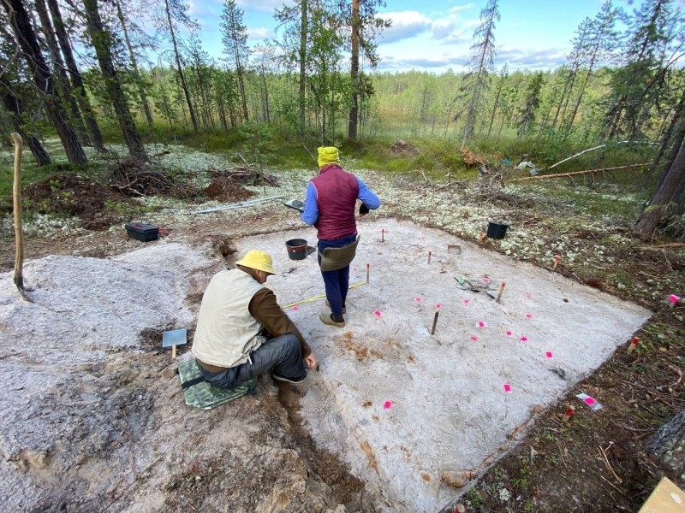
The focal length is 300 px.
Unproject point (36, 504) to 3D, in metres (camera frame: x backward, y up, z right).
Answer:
(-1.55, -1.30, -1.60)

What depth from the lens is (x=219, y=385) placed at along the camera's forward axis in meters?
2.29

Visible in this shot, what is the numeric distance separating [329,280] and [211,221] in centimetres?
463

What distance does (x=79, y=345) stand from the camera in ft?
8.80

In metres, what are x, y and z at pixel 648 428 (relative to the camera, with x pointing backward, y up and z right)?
(-2.33, -1.36, 2.41)

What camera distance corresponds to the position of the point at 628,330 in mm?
3445

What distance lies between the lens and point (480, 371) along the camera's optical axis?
2.90 metres

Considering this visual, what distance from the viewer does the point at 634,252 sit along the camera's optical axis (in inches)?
199

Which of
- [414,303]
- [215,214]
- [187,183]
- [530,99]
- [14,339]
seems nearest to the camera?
[14,339]

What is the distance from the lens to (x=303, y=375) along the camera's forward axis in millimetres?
2713

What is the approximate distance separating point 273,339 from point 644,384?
134 inches

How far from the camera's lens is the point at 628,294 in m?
4.12

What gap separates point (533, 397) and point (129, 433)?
10.6 feet

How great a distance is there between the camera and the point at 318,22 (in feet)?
34.9

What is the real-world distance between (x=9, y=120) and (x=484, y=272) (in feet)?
27.9

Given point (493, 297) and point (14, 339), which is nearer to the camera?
point (14, 339)

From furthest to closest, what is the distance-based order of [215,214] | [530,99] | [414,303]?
[530,99] > [215,214] > [414,303]

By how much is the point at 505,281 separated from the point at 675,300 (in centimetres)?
194

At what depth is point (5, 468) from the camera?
1.60 m

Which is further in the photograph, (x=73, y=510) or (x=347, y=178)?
(x=347, y=178)

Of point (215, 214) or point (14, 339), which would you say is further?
point (215, 214)

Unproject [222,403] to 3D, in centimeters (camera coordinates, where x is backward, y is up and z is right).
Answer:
(-229, -114, -93)

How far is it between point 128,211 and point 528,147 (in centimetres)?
1565
